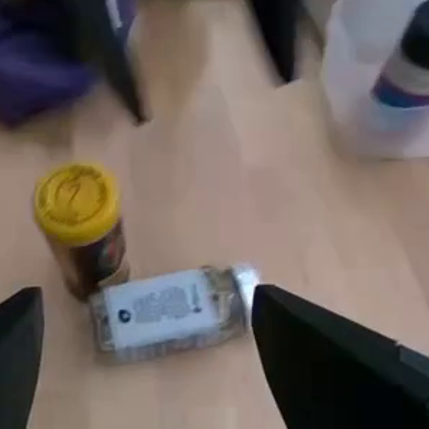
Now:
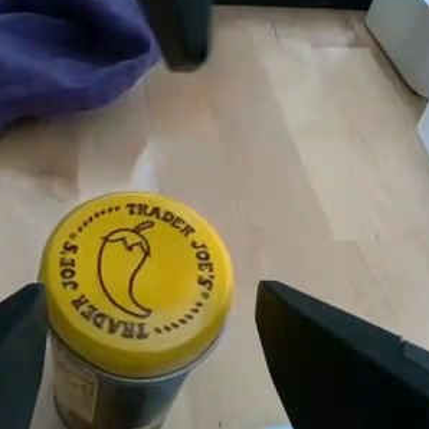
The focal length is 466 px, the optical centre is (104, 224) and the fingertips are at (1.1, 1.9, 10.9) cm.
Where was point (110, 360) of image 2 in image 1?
[65, 236]
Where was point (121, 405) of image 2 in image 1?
[82, 260]
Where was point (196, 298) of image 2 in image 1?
[97, 205]
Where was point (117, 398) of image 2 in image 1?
[78, 256]
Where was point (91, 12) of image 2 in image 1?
[69, 27]
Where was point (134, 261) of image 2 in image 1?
[70, 195]
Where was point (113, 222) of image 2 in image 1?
[62, 177]
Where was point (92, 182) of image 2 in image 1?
[81, 145]
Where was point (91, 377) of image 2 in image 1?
[67, 251]
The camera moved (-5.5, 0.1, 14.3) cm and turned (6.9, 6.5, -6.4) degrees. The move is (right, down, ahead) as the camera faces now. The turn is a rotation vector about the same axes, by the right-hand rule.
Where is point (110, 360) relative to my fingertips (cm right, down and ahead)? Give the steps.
In image 1: (65, 236)
Lens distortion: small
Corrected for the turn = (65, 236) rotated by (-6.9, -6.5, 6.4) degrees = (6, 286)
Parallax in x = 6 − 110 = -104 px
Pixels from centre = 6 − 104 = -98 px
Depth = (focal length × move right − pixels from centre × move ahead) / parallax = (466 × (-5.5) − (-98) × 14.3) / (-104) = (-2563 − (-1401.4)) / (-104) = -1161.6 / (-104) = 11.2 cm
Right of the camera = (x − centre x) × depth / focal length = (110 − 104) × 11.2 / 466 = 0.1 cm
Down from the camera = (y − centre y) × depth / focal length = (360 − 224) × 11.2 / 466 = 3.3 cm
Offset = (right, down, depth) − fingertips = (0.1, 3.3, 11.2) − (1.1, 1.9, 10.9) = (-1.0, 1.4, 0.3) cm
Is that point where the fingertips would close? maybe
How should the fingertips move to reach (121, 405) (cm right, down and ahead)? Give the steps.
In image 1: (82, 260)
Lens distortion: small
Corrected for the turn = (82, 260) rotated by (-6.9, -6.5, 6.4) degrees = (21, 312)
Parallax in x = 21 − 121 = -100 px
Pixels from centre = 21 − 104 = -83 px
Depth = (focal length × move right − pixels from centre × move ahead) / parallax = (466 × (-5.5) − (-83) × 14.3) / (-100) = (-2563 − (-1186.9)) / (-100) = -1376.1 / (-100) = 13.8 cm
Right of the camera = (x − centre x) × depth / focal length = (121 − 104) × 13.8 / 466 = 0.5 cm
Down from the camera = (y − centre y) × depth / focal length = (405 − 224) × 13.8 / 466 = 5.4 cm
Offset = (right, down, depth) − fingertips = (0.5, 5.4, 13.8) − (1.1, 1.9, 10.9) = (-0.6, 3.5, 2.9) cm
Is that point where the fingertips would close? no
